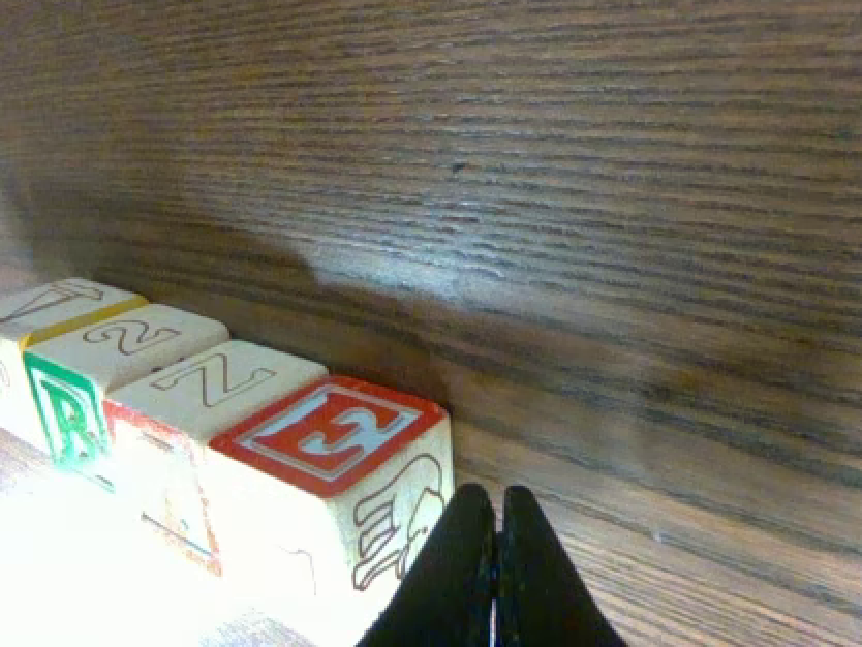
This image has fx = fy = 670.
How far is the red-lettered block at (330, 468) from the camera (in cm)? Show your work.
True size ≈ 3.9 cm
Endpoints: (273, 598), (369, 383)
Apparent size = √((369 − 273)² + (598 − 383)²) = 235 px
Depth = focal length × true size / apparent size = 670 × 3.9 / 235 = 11.1 cm
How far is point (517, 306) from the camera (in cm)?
10.4
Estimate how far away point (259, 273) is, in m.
0.137
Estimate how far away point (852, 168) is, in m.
0.074
